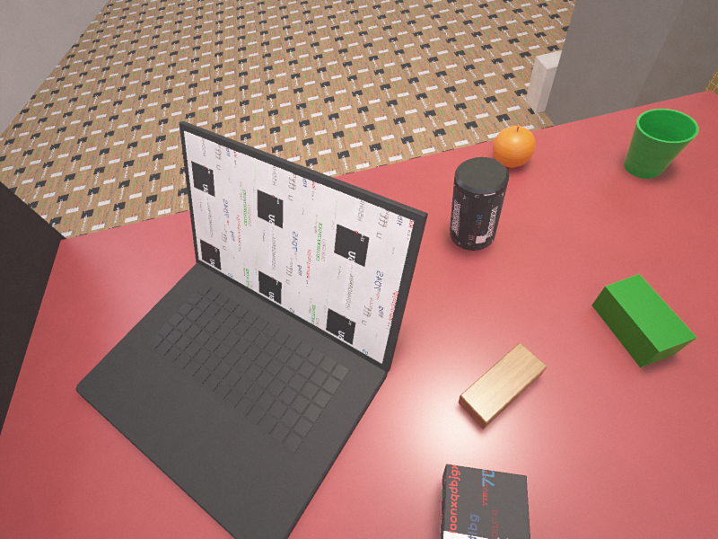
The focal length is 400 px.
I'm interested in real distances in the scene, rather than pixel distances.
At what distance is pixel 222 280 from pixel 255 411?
0.209 m

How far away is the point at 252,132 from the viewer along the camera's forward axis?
2.210m

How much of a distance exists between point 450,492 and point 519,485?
2.30 inches

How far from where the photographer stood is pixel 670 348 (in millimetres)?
432

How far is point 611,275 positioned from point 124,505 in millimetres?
658

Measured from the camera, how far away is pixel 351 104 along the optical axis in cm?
223.8

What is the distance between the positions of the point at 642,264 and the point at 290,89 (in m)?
2.282

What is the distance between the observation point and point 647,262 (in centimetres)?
54.2

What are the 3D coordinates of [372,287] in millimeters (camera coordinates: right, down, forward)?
(15, 19, 444)

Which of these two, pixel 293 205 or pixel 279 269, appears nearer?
pixel 293 205

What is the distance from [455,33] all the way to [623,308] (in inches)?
101.11

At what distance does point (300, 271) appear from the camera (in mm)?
500

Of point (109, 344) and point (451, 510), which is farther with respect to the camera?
point (109, 344)

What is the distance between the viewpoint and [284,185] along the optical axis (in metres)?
0.454

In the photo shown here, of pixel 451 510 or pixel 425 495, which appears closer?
pixel 451 510

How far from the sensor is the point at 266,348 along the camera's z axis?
1.737ft

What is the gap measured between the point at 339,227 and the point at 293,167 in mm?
81

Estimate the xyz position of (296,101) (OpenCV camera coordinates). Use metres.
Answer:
(-0.358, -0.960, 2.321)

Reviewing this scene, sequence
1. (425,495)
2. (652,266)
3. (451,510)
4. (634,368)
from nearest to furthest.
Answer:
(451,510) → (425,495) → (634,368) → (652,266)

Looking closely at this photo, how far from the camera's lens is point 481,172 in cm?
50.6

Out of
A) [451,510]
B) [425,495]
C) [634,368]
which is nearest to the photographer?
[451,510]

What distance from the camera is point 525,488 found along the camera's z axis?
1.136 feet

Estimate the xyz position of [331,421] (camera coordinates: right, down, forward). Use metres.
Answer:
(-0.032, 0.175, 0.466)
